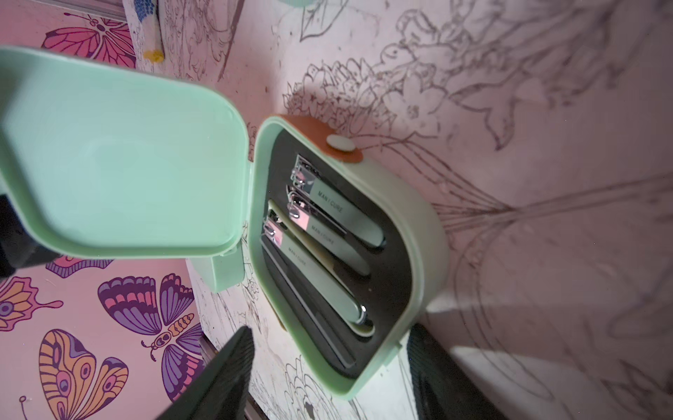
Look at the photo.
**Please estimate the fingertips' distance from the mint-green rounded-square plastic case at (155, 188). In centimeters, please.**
11.7 cm.

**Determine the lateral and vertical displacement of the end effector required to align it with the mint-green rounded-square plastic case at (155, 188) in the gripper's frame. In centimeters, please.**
To line the gripper up with the mint-green rounded-square plastic case at (155, 188) in its own frame, it should move 9.6 cm to the left and 3.8 cm up.

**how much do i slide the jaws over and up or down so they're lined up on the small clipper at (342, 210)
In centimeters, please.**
0.4 cm to the right and 4.4 cm up to line up with the small clipper at (342, 210).

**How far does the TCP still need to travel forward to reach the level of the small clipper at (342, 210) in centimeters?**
2.0 cm from the fingertips.

